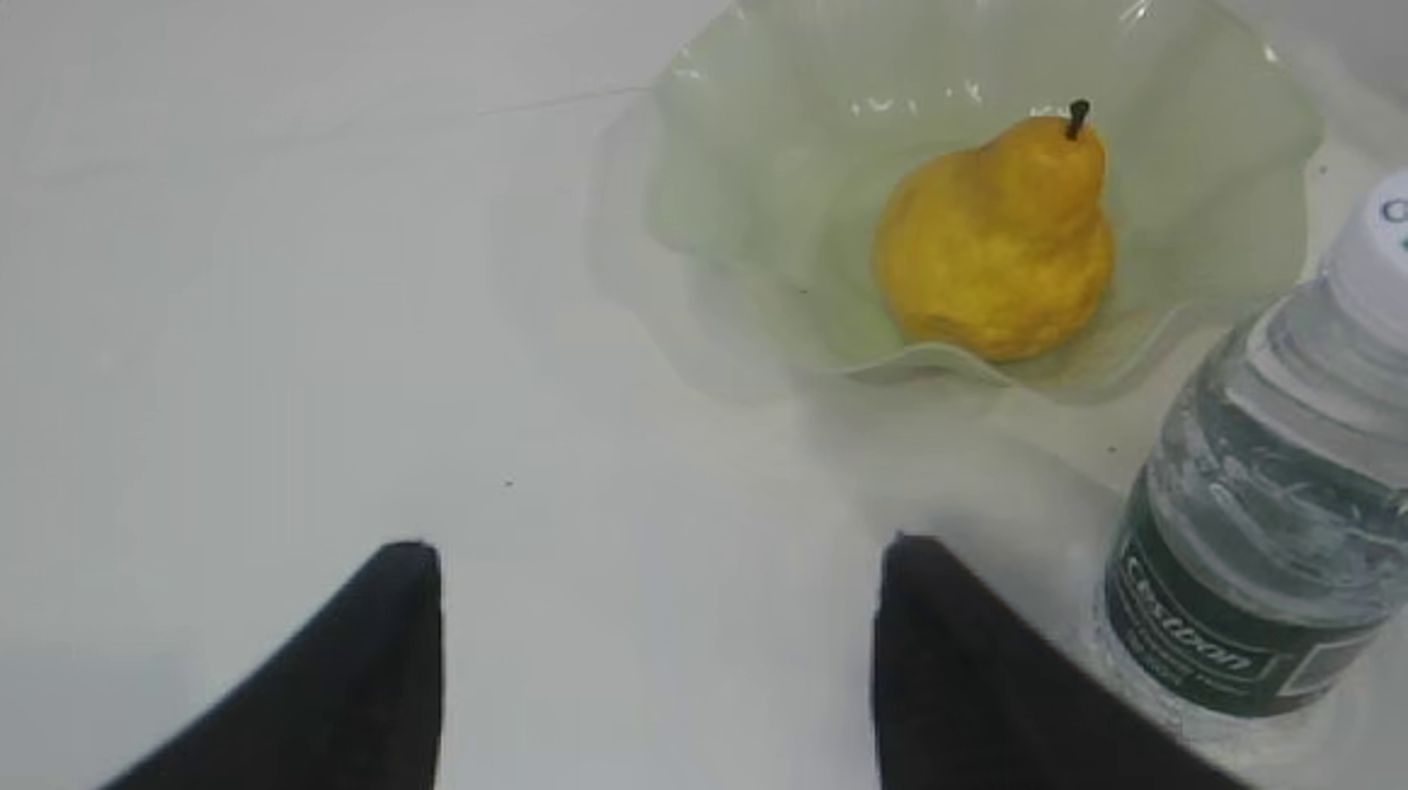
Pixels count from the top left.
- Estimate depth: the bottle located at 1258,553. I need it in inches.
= 9.6
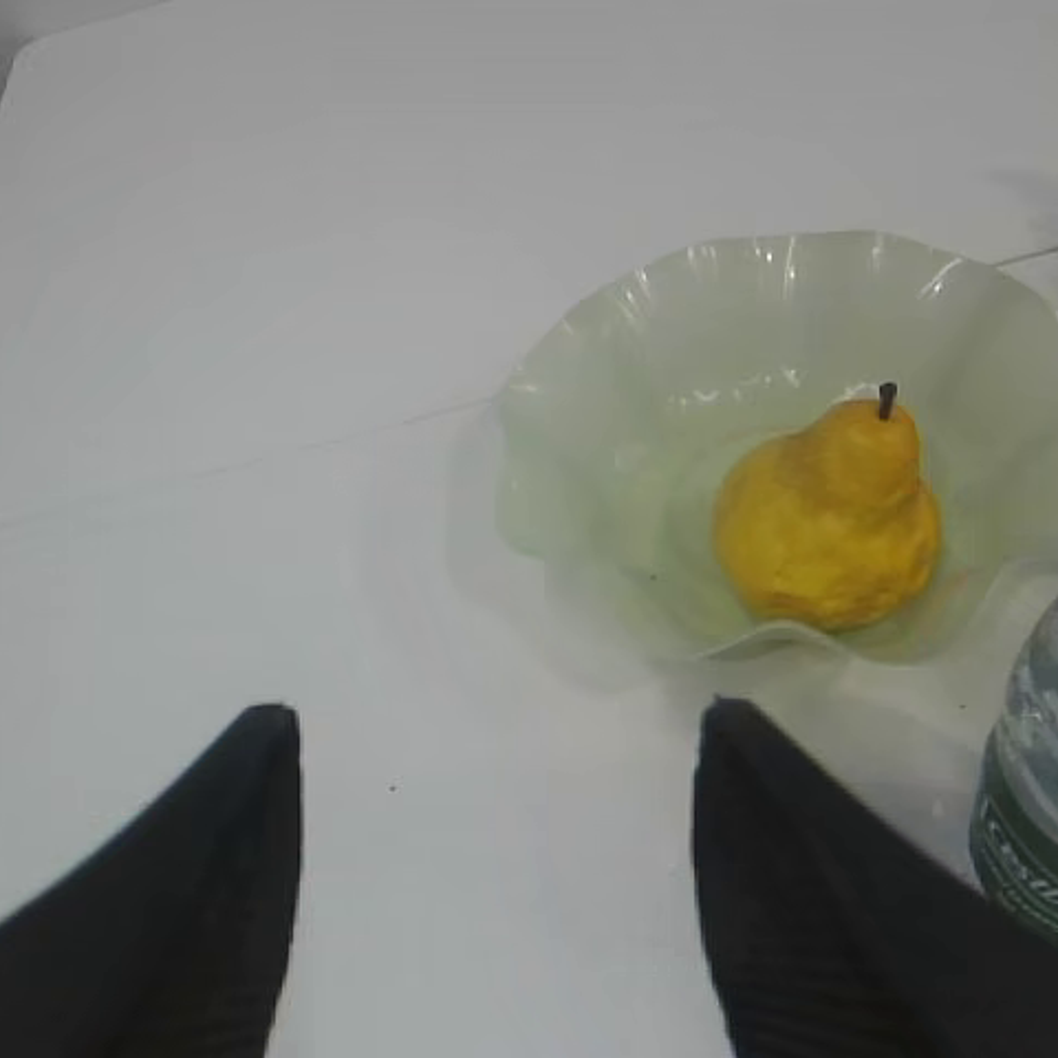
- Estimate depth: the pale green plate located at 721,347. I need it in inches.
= 18.5
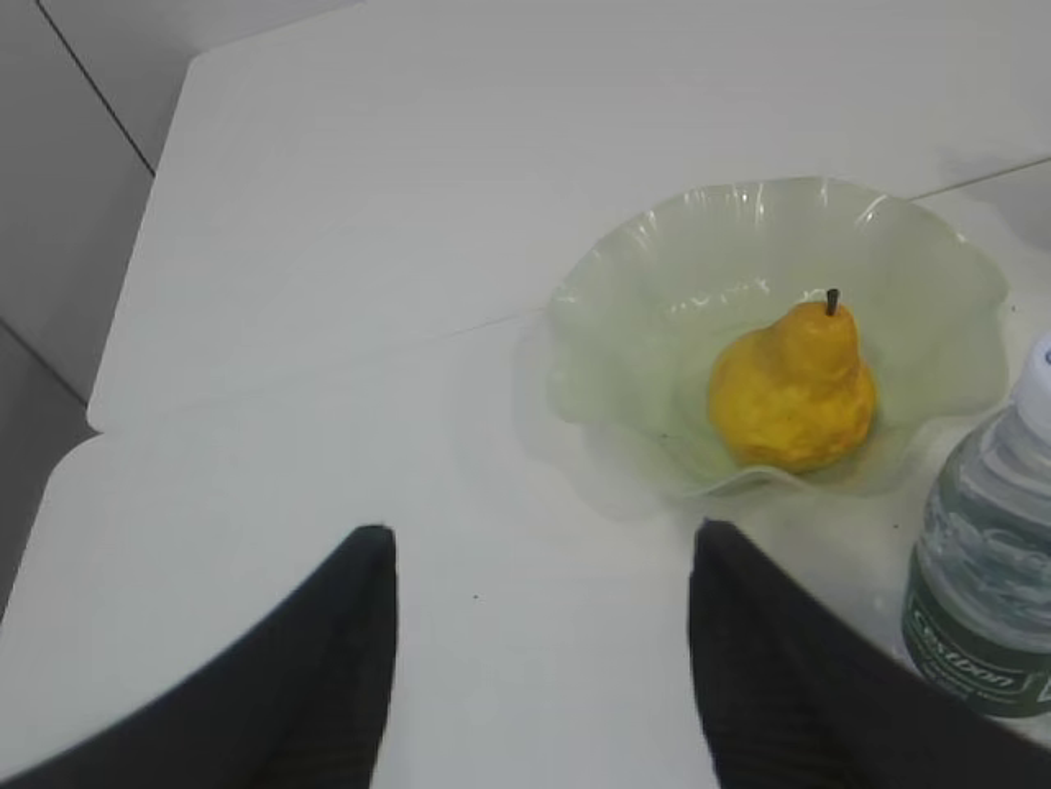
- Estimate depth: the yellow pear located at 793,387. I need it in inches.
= 13.8
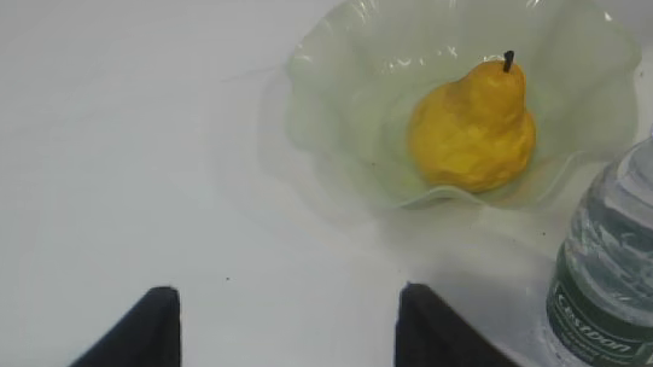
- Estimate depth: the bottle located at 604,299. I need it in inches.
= 9.3
